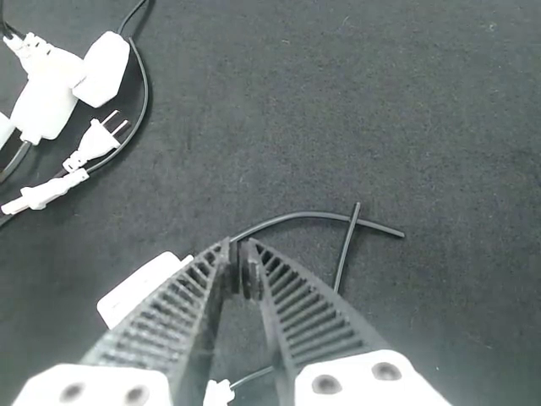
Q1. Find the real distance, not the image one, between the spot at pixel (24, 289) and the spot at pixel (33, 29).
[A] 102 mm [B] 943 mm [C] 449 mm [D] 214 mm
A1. D

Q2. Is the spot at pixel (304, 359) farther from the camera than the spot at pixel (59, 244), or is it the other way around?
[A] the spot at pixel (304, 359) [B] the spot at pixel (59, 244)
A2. B

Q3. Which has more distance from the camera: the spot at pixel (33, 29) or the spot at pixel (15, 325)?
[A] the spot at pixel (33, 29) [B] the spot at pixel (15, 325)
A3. A

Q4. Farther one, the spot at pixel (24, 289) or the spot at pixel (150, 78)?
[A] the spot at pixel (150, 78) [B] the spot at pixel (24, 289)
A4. A

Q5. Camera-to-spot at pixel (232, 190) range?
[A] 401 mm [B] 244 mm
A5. B

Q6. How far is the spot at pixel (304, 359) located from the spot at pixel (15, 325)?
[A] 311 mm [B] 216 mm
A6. B

